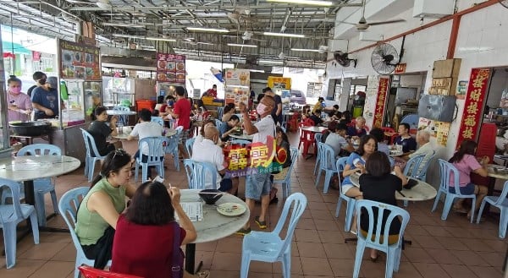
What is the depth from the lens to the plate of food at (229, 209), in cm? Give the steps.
Opposite edges: (216, 209), (246, 209)
Actual span across the line of sight: about 23.5 cm
Span in the image = 246 - 216 = 30 px
Focal length: about 310 px
Distance from the camera = focal length * actual span / span in the image = 310 * 23.5 / 30 = 242.8 cm
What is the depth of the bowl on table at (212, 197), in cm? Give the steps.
Opposite edges: (198, 195), (223, 195)
Actual span across the line of sight: about 19.4 cm
Span in the image = 223 - 198 = 25 px
Distance from the camera = focal length * actual span / span in the image = 310 * 19.4 / 25 = 240.6 cm
